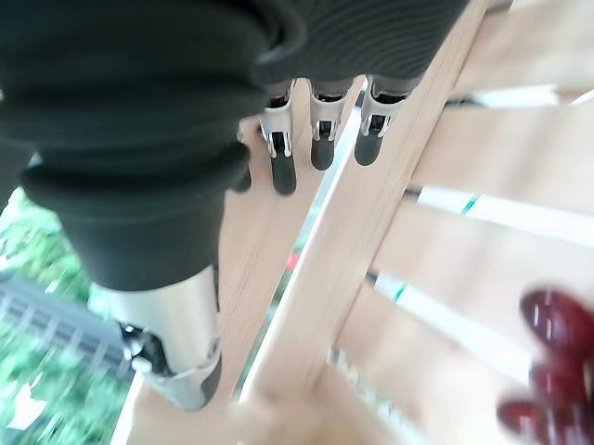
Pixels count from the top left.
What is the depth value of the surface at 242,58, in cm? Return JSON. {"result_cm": 5.1}
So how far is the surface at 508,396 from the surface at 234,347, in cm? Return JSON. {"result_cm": 16.1}
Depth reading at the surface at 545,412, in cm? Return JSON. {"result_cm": 14.0}
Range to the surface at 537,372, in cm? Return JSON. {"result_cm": 15.0}
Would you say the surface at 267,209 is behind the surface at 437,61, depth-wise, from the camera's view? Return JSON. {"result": false}
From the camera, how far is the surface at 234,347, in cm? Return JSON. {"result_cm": 19.8}
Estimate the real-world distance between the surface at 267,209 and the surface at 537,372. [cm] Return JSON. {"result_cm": 16.7}
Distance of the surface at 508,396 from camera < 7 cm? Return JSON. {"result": false}
